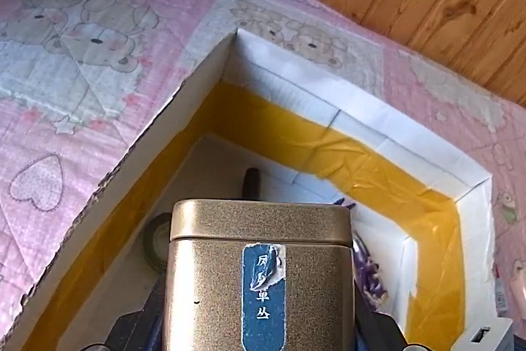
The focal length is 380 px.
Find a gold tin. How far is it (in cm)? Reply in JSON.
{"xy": [259, 281], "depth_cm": 8.8}
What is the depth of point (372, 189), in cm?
30.7
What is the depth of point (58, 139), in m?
0.296
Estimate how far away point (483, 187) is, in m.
0.251
